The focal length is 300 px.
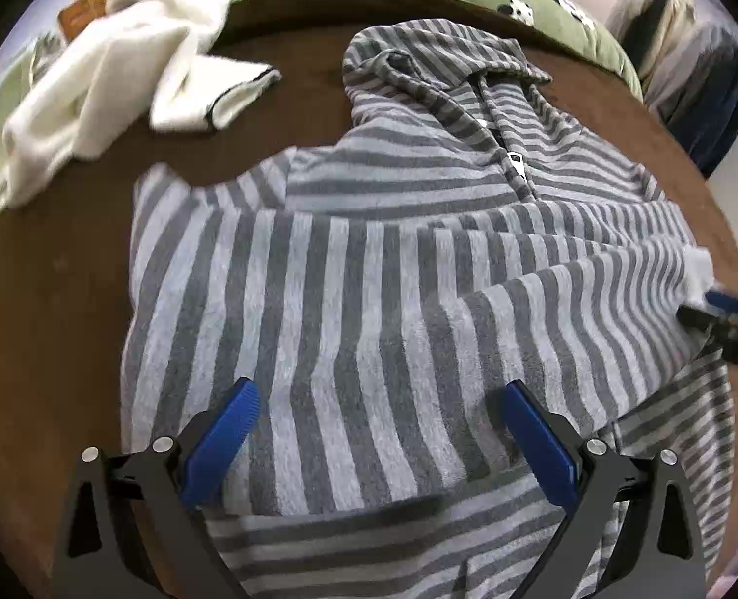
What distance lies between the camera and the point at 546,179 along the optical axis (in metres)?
0.179

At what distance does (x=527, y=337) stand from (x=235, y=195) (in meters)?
0.162

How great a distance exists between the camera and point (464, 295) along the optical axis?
0.430 ft

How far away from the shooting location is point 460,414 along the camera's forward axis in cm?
10.8

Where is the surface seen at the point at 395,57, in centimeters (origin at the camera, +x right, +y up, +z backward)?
(2.2, 21.5, -20.3)

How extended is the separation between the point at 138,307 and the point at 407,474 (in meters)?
0.128

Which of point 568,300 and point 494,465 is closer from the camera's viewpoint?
point 494,465

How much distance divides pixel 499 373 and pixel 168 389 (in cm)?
13.5

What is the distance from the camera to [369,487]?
95mm

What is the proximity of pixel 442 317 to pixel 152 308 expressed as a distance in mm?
121

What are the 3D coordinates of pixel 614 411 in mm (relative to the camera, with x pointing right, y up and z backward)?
(116, -54, -101)

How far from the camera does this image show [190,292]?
111 millimetres

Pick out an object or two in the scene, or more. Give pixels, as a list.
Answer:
- striped hoodie (423, 180)
- white garment (104, 62)

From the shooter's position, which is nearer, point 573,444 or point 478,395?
point 573,444

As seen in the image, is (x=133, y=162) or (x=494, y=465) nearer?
(x=494, y=465)

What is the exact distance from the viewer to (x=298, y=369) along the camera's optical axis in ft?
0.382

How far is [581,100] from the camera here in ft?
0.907

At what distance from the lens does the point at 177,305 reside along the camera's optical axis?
10.7 cm
